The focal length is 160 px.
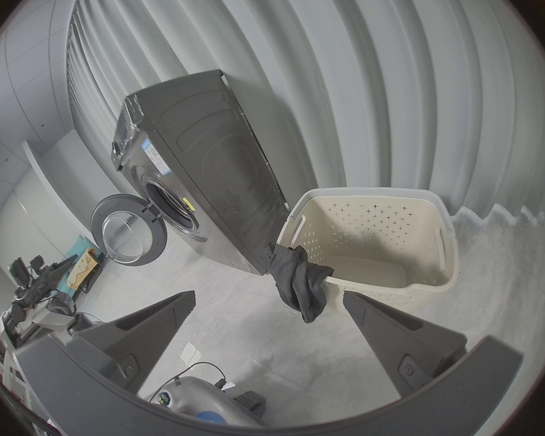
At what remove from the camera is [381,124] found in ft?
1.403

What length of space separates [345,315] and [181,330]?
31.91 inches

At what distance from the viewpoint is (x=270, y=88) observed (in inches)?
20.87

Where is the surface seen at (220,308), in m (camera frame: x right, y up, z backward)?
(-0.254, -0.454, -0.707)

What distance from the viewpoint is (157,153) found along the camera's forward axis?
1.112ft

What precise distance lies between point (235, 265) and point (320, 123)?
75.4cm

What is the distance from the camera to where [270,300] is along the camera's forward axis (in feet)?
2.149

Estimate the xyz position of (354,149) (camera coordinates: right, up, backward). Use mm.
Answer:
(330, 271, -564)

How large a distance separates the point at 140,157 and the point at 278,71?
0.550m

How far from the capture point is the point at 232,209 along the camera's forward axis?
56.4 cm

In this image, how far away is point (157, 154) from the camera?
34.5 cm

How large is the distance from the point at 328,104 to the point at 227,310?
0.997m

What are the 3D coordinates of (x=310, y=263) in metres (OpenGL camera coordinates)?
(0.080, -0.096, -0.322)

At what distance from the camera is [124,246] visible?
2.305ft

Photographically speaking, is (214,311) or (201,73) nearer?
(201,73)

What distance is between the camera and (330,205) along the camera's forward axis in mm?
493

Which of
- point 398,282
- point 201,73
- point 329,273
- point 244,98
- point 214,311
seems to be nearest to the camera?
point 329,273

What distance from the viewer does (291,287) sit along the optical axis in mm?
329

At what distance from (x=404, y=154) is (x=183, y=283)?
1361mm

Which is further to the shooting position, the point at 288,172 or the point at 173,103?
the point at 288,172

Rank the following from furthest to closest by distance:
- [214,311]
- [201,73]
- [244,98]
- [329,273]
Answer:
[214,311], [244,98], [201,73], [329,273]

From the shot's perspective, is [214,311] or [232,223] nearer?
[232,223]

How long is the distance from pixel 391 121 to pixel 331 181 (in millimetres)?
366
